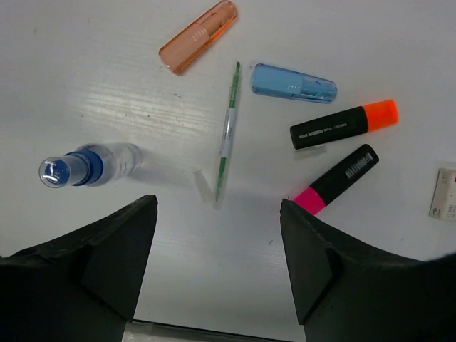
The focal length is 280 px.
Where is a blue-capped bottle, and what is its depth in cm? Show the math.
Location: (95, 164)
Opposite edges: (89, 144), (91, 186)
Size in pixels = sqrt((91 - 89)**2 + (186 - 144)**2) = 42 px
Real size ~ 2.9 cm
Depth = focal length * real size / size in pixels = 280 * 2.9 / 42 = 19.3 cm
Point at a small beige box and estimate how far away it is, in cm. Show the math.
Location: (444, 201)
Opposite edges: (442, 168), (442, 219)
Size in pixels = 219 - 168 = 51 px
Real size ~ 5.3 cm
Depth = focal length * real size / size in pixels = 280 * 5.3 / 51 = 29.1 cm
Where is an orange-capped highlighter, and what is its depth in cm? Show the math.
Location: (192, 42)
Opposite edges: (190, 25), (209, 45)
Size in pixels = sqrt((209 - 190)**2 + (45 - 25)**2) = 28 px
Real size ~ 2.5 cm
Depth = focal length * real size / size in pixels = 280 * 2.5 / 28 = 25.0 cm
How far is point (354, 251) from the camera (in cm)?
7.9
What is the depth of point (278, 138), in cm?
28.3
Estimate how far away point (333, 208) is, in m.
0.294
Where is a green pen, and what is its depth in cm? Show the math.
Location: (231, 112)
Opposite edges: (218, 200), (239, 63)
Size in pixels = sqrt((239 - 218)**2 + (200 - 63)**2) = 139 px
Real size ~ 13.6 cm
Depth = focal length * real size / size in pixels = 280 * 13.6 / 139 = 27.4 cm
